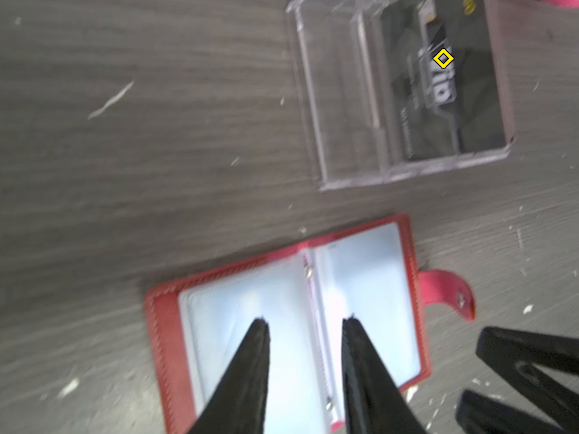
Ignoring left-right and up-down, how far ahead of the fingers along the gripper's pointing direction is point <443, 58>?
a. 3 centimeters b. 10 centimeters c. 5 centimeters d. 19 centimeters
b. 10 centimeters
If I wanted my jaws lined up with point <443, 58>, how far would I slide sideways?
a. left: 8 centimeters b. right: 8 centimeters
b. right: 8 centimeters
